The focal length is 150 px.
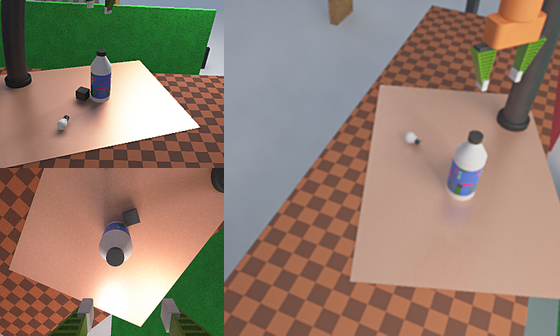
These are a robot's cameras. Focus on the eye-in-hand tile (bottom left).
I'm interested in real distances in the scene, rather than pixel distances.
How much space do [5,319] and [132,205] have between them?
21.55 inches

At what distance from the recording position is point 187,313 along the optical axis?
0.671 metres

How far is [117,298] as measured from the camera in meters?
0.479

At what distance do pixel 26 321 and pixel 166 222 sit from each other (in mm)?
545

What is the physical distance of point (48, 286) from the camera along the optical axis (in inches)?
18.72

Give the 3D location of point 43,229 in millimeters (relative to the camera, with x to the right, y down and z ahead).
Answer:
(-179, -58, 413)

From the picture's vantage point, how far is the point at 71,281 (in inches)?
18.24

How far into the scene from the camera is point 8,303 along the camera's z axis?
1.649 feet

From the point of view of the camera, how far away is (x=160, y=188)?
1.193 feet

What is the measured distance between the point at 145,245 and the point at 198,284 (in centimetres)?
50.4

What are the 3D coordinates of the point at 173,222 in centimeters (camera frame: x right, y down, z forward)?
(16.2, -7.8, 38.9)

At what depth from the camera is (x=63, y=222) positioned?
0.404m

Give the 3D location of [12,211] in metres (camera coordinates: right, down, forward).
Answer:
(-0.250, -0.102, 0.402)

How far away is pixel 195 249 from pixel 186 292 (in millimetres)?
439

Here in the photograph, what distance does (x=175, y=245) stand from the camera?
41.0 centimetres

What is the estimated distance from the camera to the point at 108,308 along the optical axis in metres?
0.493

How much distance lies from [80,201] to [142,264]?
23.6cm
